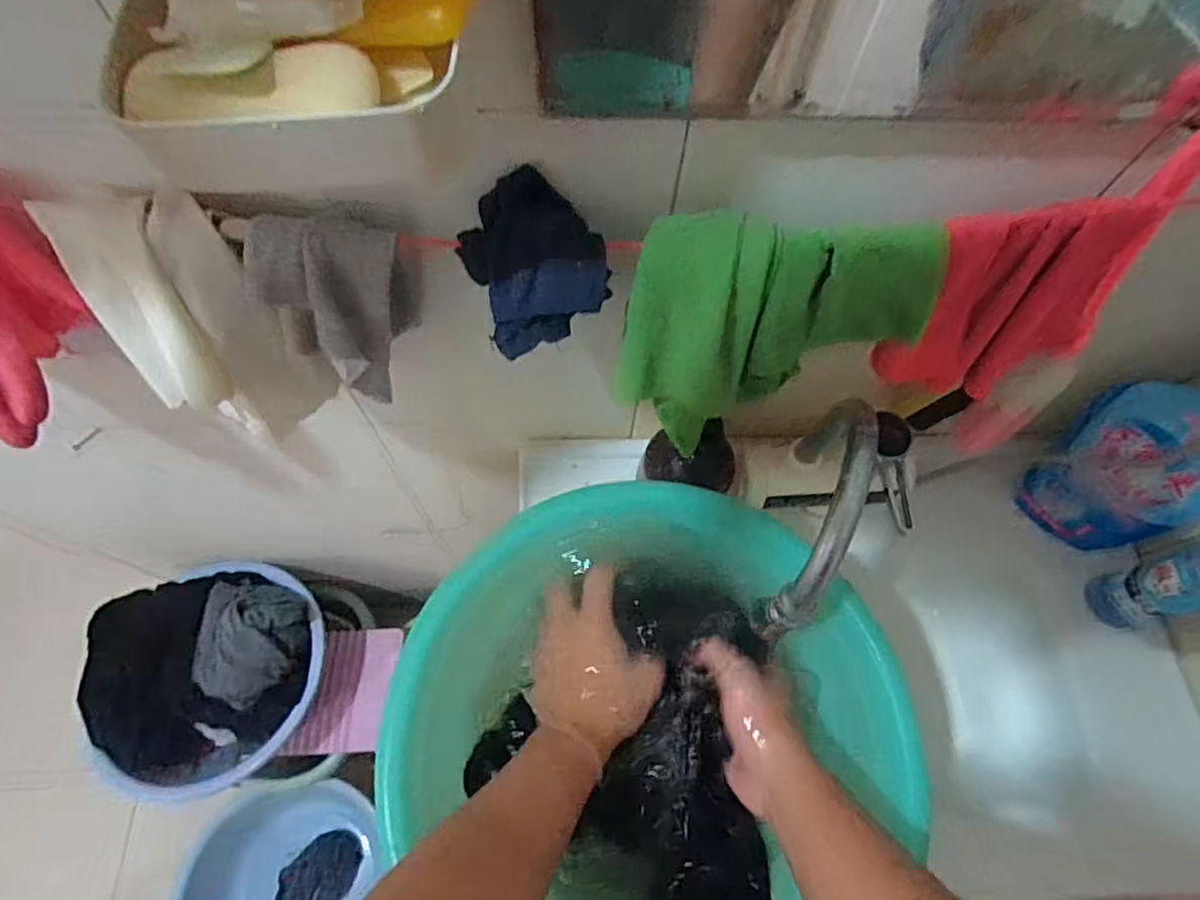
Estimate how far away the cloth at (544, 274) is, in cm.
33.9
